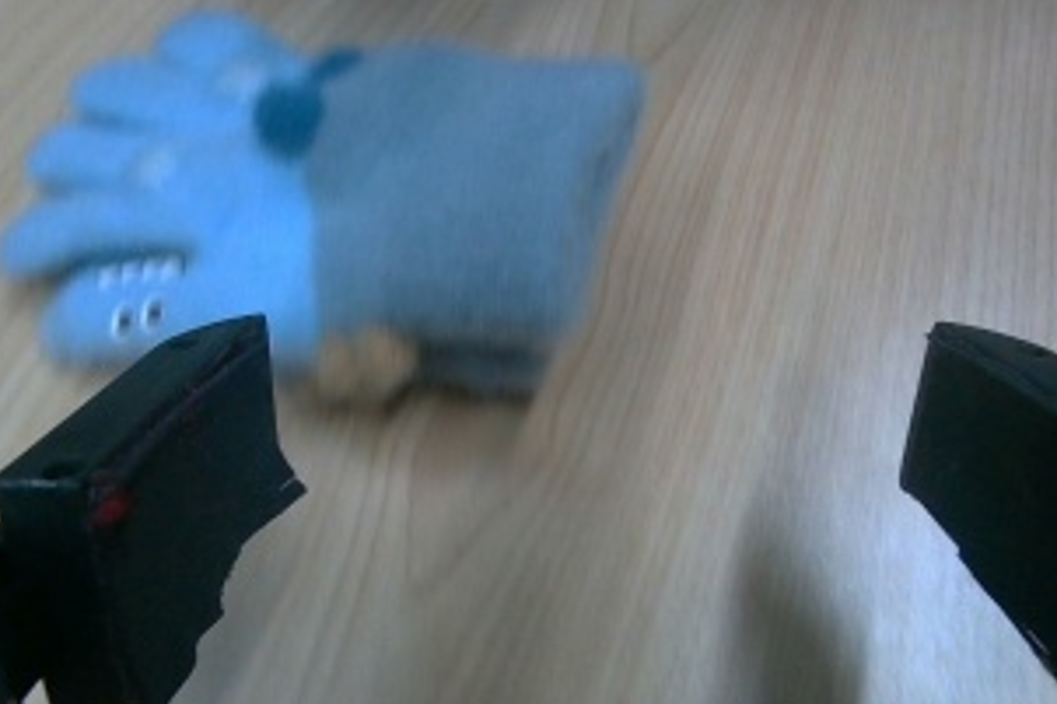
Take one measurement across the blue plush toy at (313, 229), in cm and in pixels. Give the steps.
True size ~ 6.3 cm
Edges: (295, 378), (335, 55)
Size in pixels = sqrt((335 - 295)**2 + (378 - 55)**2) = 325 px
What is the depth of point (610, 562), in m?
0.123
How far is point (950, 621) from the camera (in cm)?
11.4
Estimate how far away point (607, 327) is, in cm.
14.6
